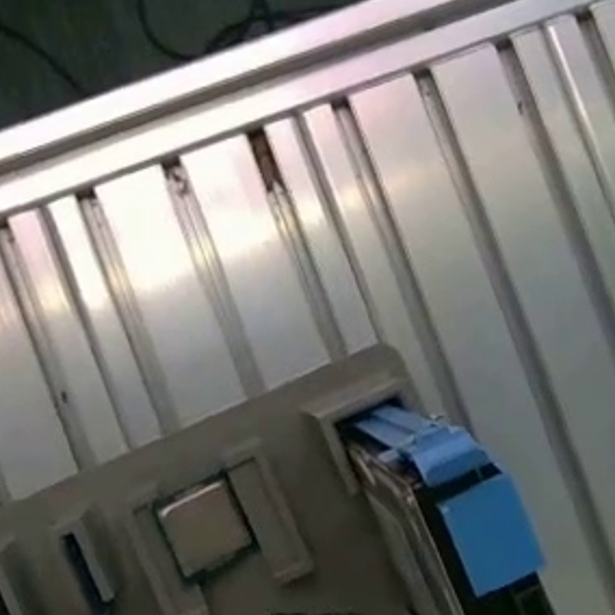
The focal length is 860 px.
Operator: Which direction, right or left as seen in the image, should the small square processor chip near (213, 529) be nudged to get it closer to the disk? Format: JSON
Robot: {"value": "right"}
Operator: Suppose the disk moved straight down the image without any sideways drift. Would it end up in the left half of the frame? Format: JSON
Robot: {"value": "no"}
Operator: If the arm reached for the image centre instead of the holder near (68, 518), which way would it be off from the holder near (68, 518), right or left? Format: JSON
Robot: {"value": "right"}
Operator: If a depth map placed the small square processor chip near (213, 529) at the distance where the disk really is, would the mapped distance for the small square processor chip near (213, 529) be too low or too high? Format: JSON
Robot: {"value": "too low"}
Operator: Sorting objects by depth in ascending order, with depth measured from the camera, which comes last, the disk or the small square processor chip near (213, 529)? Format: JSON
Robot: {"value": "the small square processor chip"}
